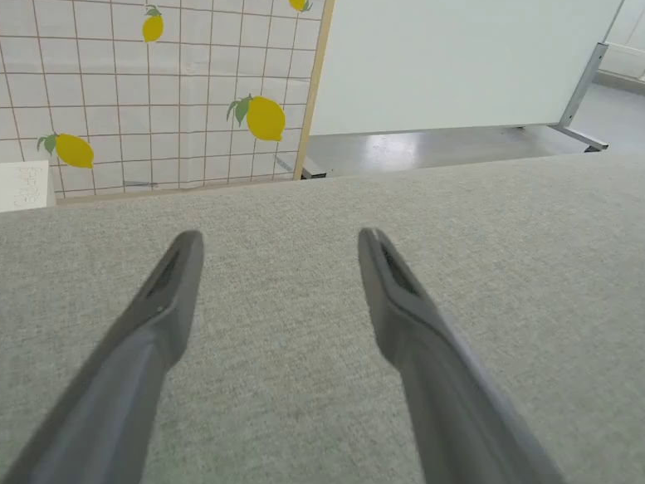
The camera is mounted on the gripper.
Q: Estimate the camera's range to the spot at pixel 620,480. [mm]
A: 131 millimetres.
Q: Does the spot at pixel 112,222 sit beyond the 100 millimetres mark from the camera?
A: Yes.
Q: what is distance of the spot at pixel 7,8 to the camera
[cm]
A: 45.0 centimetres.
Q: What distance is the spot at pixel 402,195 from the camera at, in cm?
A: 26.7 centimetres.
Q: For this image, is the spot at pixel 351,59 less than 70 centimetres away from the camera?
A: No.
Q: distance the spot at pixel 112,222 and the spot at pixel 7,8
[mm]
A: 501 millimetres.
